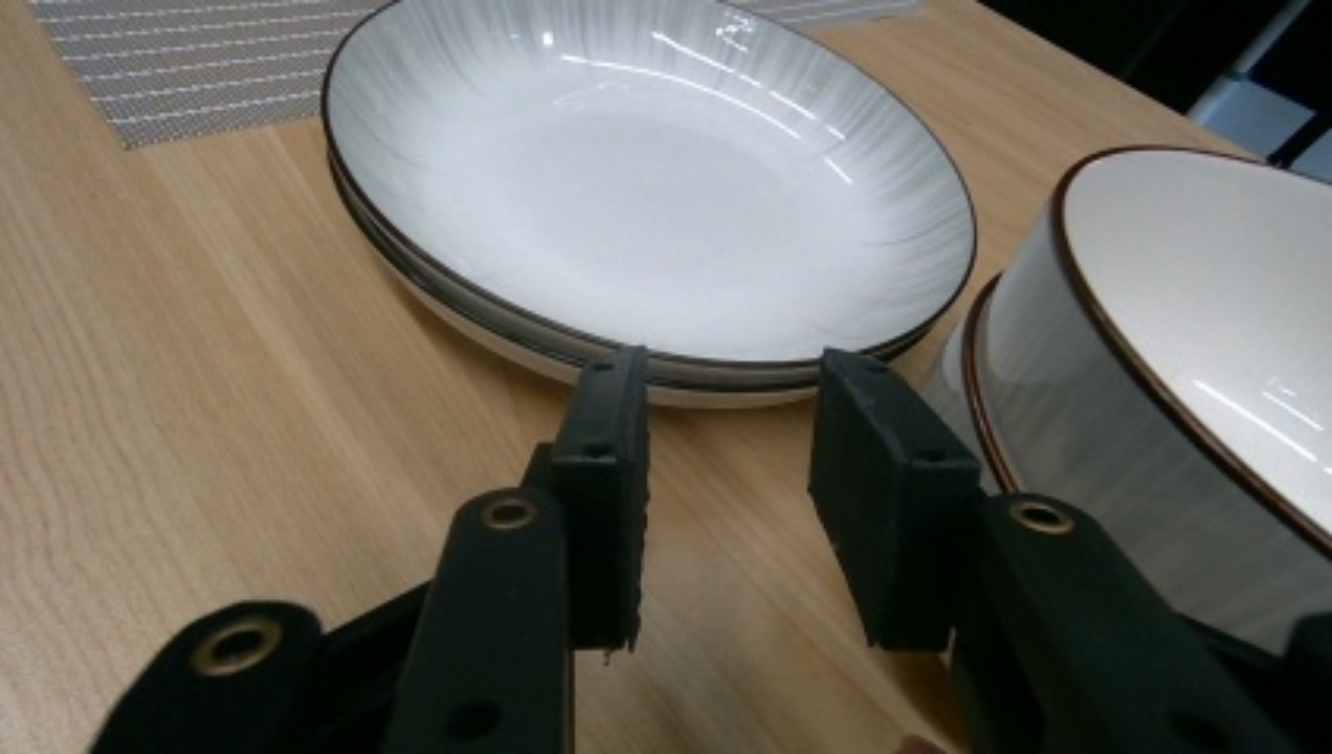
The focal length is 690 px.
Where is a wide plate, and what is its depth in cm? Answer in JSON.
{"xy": [645, 174], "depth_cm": 22.5}
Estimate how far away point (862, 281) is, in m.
0.203
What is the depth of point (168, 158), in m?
0.193
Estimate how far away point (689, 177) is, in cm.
22.9
